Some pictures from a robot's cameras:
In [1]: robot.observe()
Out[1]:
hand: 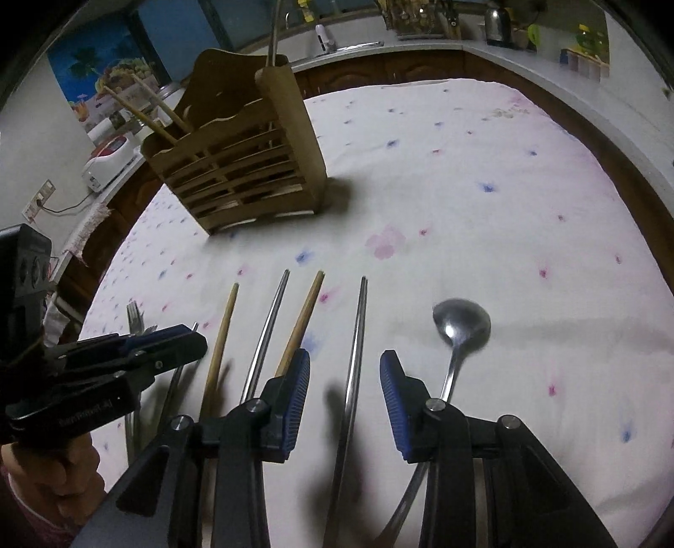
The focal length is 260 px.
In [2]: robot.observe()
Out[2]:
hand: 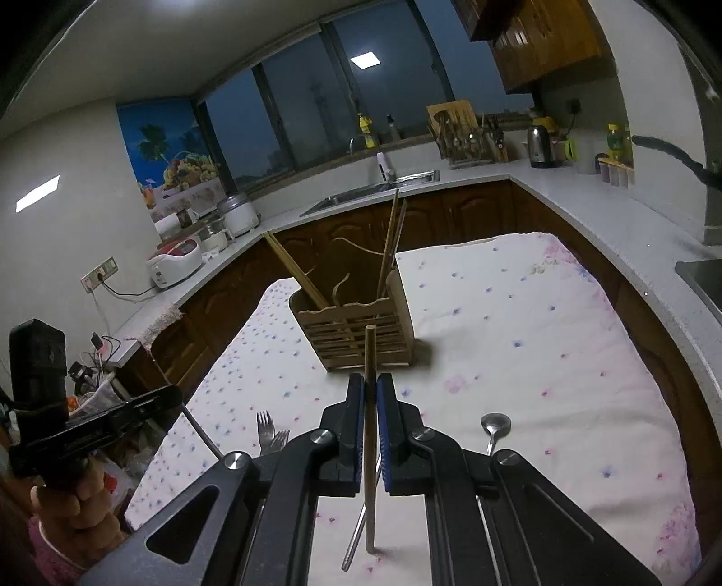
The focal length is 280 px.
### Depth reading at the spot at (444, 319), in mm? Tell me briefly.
Looks like 449 millimetres.

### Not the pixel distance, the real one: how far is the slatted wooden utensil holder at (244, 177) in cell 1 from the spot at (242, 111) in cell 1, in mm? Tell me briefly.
I get 65 millimetres.

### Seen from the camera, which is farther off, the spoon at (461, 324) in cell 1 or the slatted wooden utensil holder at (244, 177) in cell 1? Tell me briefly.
My answer is the slatted wooden utensil holder.

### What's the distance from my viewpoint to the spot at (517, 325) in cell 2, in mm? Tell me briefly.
The camera is 379 millimetres from the spot at (517, 325) in cell 2.

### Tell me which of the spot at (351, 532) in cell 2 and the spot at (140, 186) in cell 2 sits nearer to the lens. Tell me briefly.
It's the spot at (351, 532) in cell 2.

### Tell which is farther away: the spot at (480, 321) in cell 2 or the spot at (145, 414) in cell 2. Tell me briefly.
Looks like the spot at (480, 321) in cell 2.

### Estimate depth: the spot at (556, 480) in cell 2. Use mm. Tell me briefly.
The camera is 184 millimetres from the spot at (556, 480) in cell 2.

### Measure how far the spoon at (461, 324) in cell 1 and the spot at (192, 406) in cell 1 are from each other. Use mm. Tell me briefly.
Estimated: 197 millimetres.

